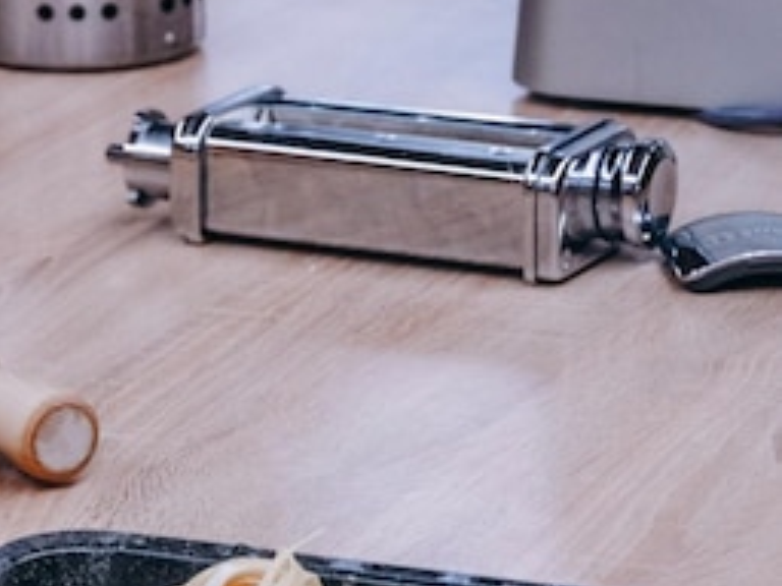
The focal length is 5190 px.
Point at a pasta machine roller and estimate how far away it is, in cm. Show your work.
Pixel: (401, 184)
Edges: (108, 154), (670, 202)
Apparent size = √((670 − 108)² + (202 − 154)²) = 564 px
Physical size ≈ 24.4 cm
Distance from the camera = focal length × physical size / apparent size = 5190 × 24.4 / 564 = 224.5 cm
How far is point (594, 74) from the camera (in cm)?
246.2
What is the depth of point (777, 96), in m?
2.442
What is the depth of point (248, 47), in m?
2.582
